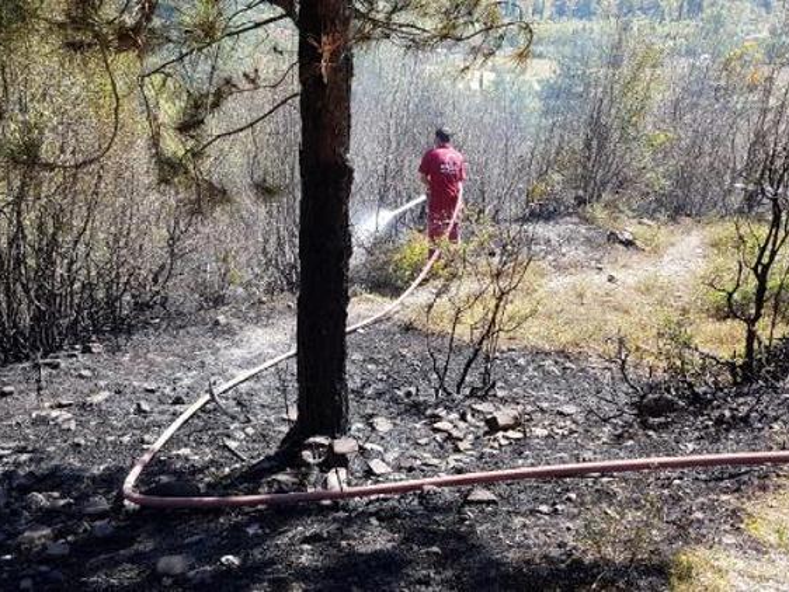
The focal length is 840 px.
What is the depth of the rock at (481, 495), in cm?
338.3
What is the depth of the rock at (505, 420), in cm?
434.8
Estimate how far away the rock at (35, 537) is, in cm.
341.8
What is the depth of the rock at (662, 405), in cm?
455.9
